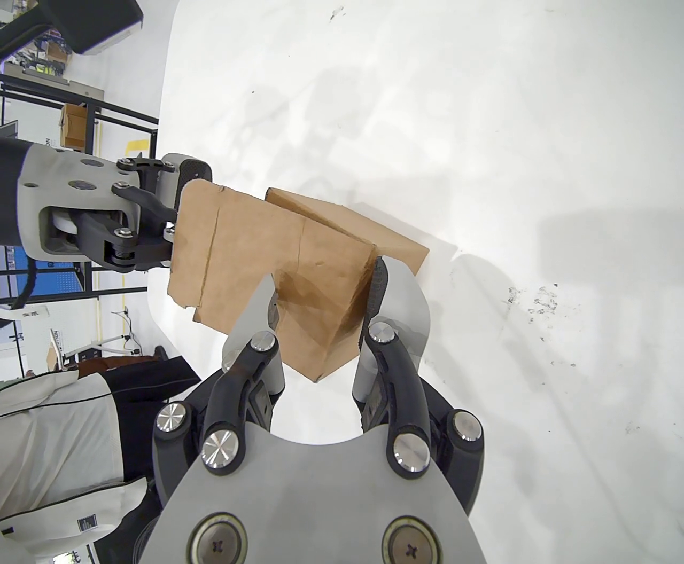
Please tell me the depth of pixel (153, 212) as seen from the camera. (Unit: centimeters) Digits only. 13.4
How far is the carton at (298, 252) from where the picture was taken (centimeters)? Digits only. 11.8
From the carton at (298, 252), how far is pixel (211, 74) (centimeters)? Digits only. 36.3
Camera distance of pixel (593, 300) (centimeters)? Digits only. 11.7
If I'm looking through this camera, how far away is pixel (266, 300) (centimeters)? Digits only. 10.6
